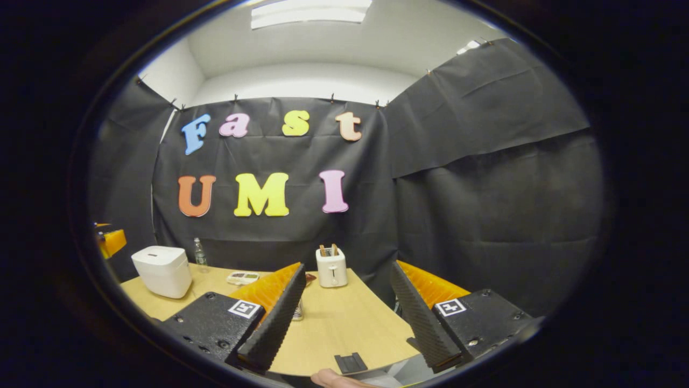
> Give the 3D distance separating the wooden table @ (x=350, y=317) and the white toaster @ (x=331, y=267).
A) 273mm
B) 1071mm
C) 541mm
A
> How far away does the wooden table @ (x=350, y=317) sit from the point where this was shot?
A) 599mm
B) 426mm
B
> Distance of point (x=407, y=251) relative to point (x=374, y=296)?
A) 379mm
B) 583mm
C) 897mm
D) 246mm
B
